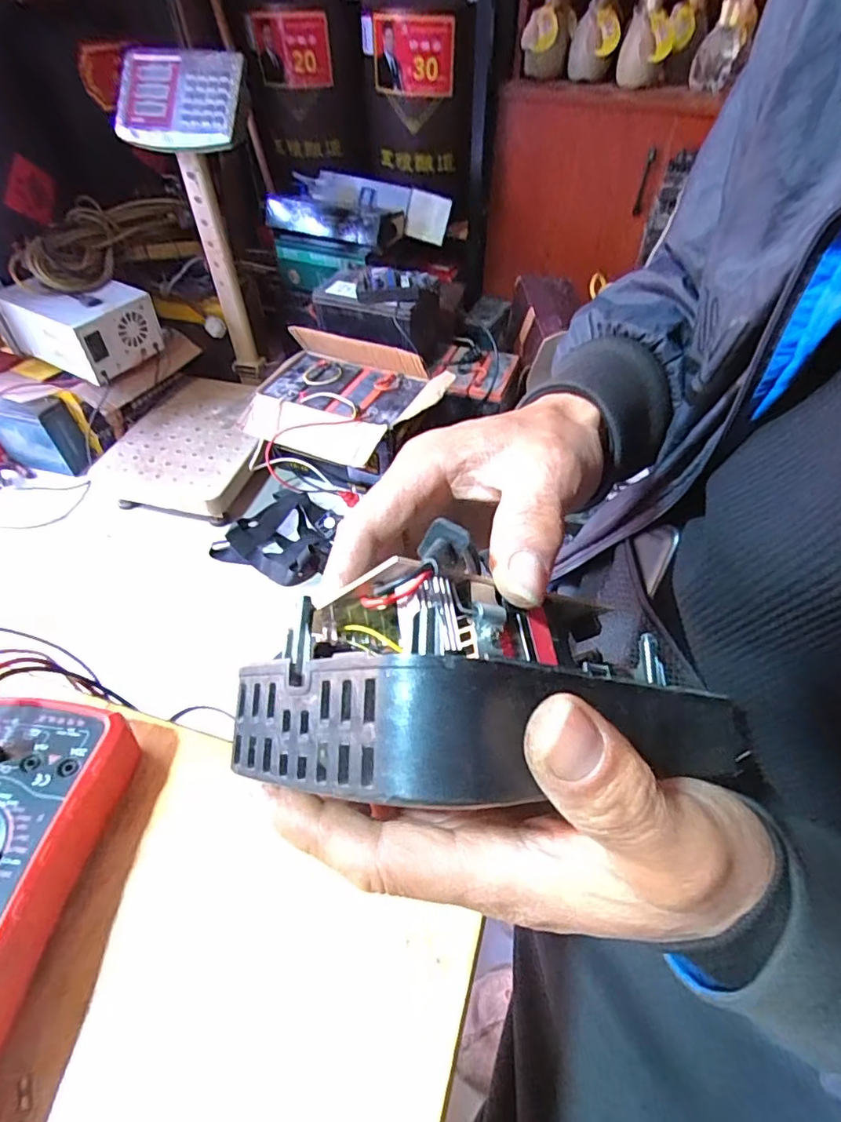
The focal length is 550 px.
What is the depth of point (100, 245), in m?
1.129
